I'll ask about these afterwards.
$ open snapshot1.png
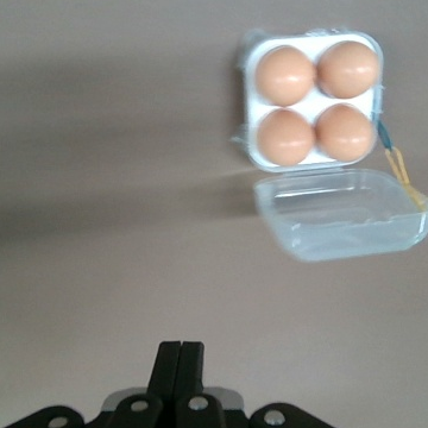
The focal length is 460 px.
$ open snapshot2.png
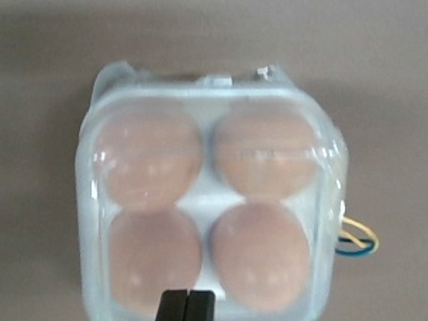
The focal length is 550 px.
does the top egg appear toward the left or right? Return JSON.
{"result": "left"}
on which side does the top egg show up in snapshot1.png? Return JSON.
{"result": "right"}
